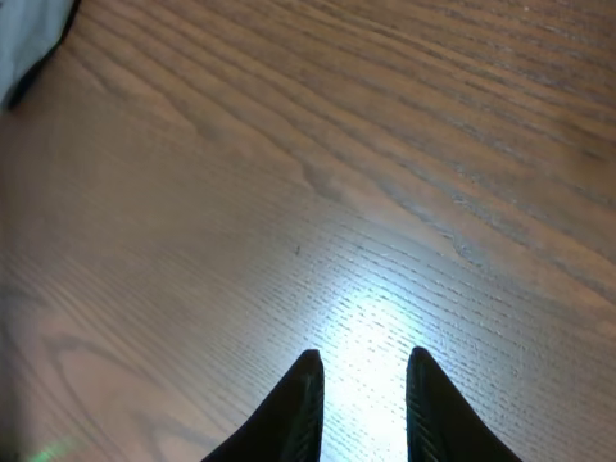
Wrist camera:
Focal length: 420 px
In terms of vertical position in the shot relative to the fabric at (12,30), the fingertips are further down.
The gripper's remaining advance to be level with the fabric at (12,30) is 9.1 inches.
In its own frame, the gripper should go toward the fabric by 9.3 inches left and 3.1 inches up.
